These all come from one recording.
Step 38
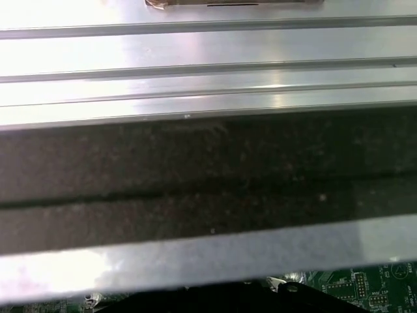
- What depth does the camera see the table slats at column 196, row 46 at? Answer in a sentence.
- The depth of the table slats at column 196, row 46 is 0.217 m.
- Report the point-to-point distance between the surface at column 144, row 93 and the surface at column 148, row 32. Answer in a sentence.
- The estimated distance from the surface at column 148, row 32 to the surface at column 144, row 93 is 0.052 m.
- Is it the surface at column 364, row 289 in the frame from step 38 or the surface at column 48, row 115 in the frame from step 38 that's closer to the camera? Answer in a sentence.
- Looking at the surface at column 364, row 289 in the frame from step 38 and the surface at column 48, row 115 in the frame from step 38, what sits nearer the lens is the surface at column 364, row 289 in the frame from step 38.
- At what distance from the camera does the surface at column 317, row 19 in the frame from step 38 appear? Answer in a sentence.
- Looking through the camera, the surface at column 317, row 19 in the frame from step 38 is about 0.226 m away.
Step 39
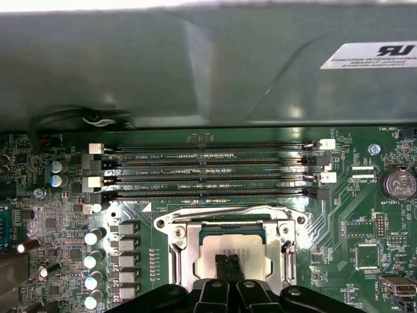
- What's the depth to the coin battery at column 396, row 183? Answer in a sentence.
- The depth of the coin battery at column 396, row 183 is 0.169 m.
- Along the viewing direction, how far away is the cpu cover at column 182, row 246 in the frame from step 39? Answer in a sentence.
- The cpu cover at column 182, row 246 in the frame from step 39 is at a depth of 0.170 m.
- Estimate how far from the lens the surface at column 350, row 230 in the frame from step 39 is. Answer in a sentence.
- From the look of it, the surface at column 350, row 230 in the frame from step 39 is 0.174 m from the camera.
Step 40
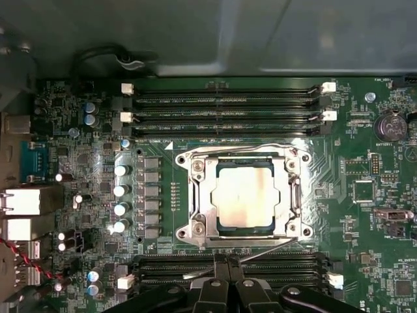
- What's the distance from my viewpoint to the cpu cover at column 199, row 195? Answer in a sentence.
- The distance between the lens and the cpu cover at column 199, row 195 is 0.190 m.
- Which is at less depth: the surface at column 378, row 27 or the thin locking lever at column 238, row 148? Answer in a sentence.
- Between the surface at column 378, row 27 and the thin locking lever at column 238, row 148, the one that comes first in depth is the surface at column 378, row 27.
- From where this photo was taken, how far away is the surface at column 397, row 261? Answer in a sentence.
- The surface at column 397, row 261 appears at a camera distance of 0.196 m.
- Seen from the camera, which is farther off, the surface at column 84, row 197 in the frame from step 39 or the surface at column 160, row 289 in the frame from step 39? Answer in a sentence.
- Between the surface at column 84, row 197 in the frame from step 39 and the surface at column 160, row 289 in the frame from step 39, the one lying at greater depth is the surface at column 84, row 197 in the frame from step 39.
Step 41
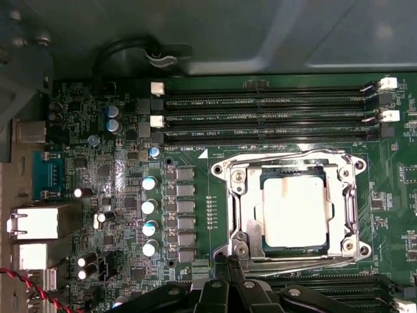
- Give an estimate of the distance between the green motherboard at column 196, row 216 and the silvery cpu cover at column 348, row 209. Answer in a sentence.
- As the crow flies, the green motherboard at column 196, row 216 to the silvery cpu cover at column 348, row 209 is 0.098 m.
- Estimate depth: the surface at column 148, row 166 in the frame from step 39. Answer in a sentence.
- Relative to the camera, the surface at column 148, row 166 in the frame from step 39 sits at a depth of 0.173 m.
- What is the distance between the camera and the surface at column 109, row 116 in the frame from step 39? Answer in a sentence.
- Measured from the camera, the surface at column 109, row 116 in the frame from step 39 is 0.152 m away.
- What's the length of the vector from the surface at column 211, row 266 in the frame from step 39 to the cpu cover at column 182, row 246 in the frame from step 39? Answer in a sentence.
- A straight line from the surface at column 211, row 266 in the frame from step 39 to the cpu cover at column 182, row 246 in the frame from step 39 would be 0.022 m long.
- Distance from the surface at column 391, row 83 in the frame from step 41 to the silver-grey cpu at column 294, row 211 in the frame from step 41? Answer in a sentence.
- In the real scene, the silver-grey cpu at column 294, row 211 in the frame from step 41 and the surface at column 391, row 83 in the frame from step 41 are separated by 0.098 m, point to point.
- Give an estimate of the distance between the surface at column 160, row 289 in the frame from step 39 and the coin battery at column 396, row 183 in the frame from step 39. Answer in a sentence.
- The direct distance between the surface at column 160, row 289 in the frame from step 39 and the coin battery at column 396, row 183 in the frame from step 39 works out to 0.163 m.
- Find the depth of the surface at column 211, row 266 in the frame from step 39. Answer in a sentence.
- The camera is separated from the surface at column 211, row 266 in the frame from step 39 by 0.165 m.
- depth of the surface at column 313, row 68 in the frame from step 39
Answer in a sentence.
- Along the camera's viewing axis, the surface at column 313, row 68 in the frame from step 39 is 0.077 m out.
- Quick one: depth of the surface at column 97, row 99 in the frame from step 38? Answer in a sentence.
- Along the camera's viewing axis, the surface at column 97, row 99 in the frame from step 38 is 0.208 m out.
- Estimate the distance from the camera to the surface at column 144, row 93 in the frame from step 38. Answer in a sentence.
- From where the picture was taken, the surface at column 144, row 93 in the frame from step 38 is about 0.211 m away.
